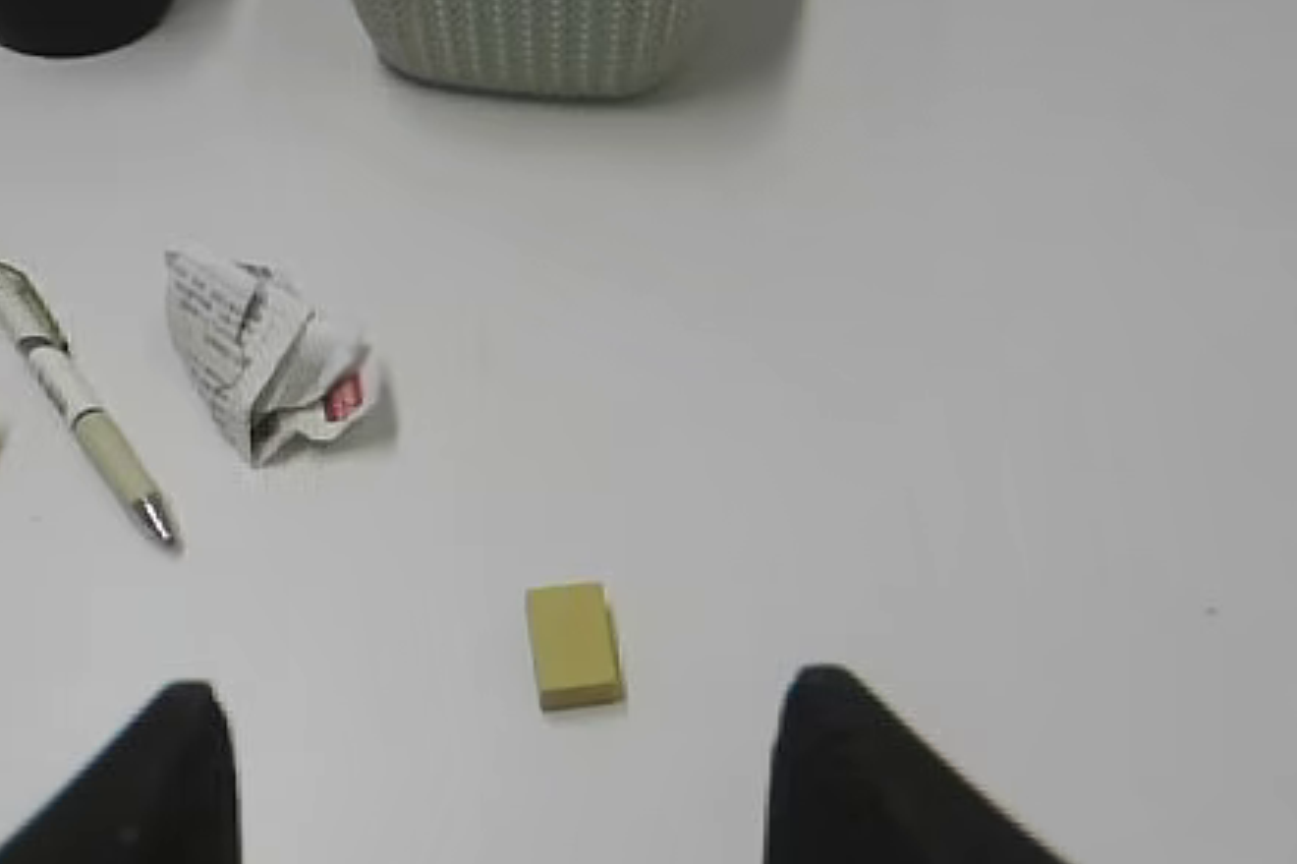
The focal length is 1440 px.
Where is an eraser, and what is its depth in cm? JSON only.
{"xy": [573, 644], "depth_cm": 37.9}
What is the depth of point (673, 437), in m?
0.435
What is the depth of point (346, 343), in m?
0.438
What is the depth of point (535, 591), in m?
0.390
